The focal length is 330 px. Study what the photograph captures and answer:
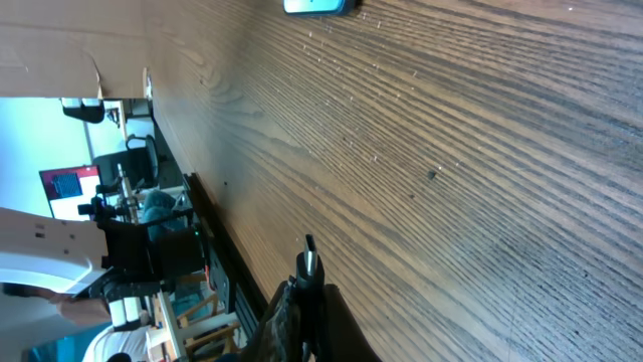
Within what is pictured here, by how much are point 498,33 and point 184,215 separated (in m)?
0.464

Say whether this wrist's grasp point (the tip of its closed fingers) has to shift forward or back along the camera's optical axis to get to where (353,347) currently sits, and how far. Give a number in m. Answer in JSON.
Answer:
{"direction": "back", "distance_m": 0.036}

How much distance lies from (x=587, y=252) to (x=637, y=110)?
0.047 m

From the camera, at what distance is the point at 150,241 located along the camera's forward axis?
41.4cm

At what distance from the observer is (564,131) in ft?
0.354

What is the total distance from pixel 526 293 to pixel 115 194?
287.1 cm

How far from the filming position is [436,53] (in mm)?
143

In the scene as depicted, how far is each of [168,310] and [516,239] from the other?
1644 mm

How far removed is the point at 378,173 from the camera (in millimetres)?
185

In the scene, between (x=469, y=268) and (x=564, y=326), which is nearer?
(x=564, y=326)

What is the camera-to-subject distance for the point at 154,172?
10.504ft

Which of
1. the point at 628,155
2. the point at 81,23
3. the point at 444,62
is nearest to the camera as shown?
the point at 628,155

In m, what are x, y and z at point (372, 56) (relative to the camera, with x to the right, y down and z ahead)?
(0.029, -0.066, 0.175)

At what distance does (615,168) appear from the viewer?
9.8 centimetres

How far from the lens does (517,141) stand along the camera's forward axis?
0.395ft

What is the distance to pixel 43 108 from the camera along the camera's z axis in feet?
10.322

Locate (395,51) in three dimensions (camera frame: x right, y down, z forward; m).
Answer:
(0.038, -0.063, 0.162)

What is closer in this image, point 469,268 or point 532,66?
point 532,66

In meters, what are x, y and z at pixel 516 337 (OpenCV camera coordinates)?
(0.081, 0.064, 0.132)

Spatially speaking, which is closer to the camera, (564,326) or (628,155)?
(628,155)

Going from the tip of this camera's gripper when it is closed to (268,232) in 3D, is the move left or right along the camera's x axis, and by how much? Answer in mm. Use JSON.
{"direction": "left", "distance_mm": 50}

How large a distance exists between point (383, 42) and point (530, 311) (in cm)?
13.8

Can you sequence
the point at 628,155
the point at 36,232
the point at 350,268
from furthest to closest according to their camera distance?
the point at 36,232 > the point at 350,268 > the point at 628,155

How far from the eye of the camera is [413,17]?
15.0 centimetres

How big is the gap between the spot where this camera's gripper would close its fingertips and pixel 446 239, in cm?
8.4

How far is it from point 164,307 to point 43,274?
4.341 feet

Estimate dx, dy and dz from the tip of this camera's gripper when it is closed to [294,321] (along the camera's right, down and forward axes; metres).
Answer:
(-0.005, -0.005, -0.026)
